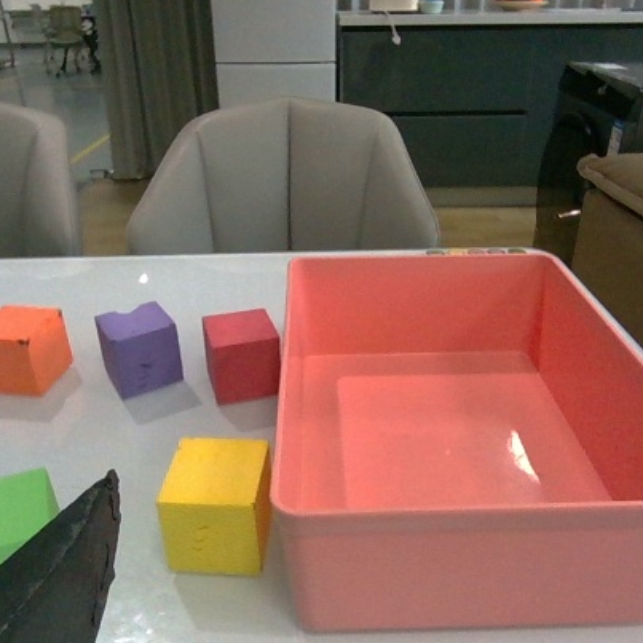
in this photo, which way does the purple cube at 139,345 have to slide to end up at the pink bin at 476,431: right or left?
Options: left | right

right

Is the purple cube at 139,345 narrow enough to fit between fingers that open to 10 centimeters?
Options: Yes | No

Yes

